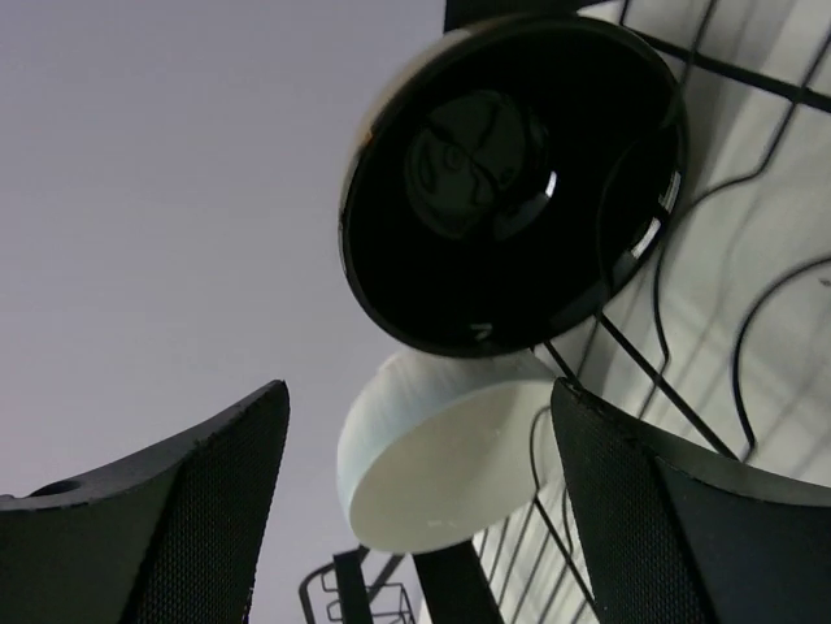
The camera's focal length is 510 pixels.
I'm aiming for the dark-inside bowl near column 513, row 182: left or right from here?
A. left B. right
B. right
The white bowl near column 442, row 455 — how far ahead of the fingertips along the approach axis?
A. 8.3cm B. 3.6cm C. 2.4cm D. 5.5cm
C. 2.4cm
Along the approach direction, how far is the dark-inside bowl near column 513, row 182 past the fingertips?
A. 36.2cm B. 8.6cm C. 4.2cm D. 17.6cm
B. 8.6cm
How far is the white bowl near column 442, row 455 displaced sideways from the gripper fingers?
0.9cm to the right.
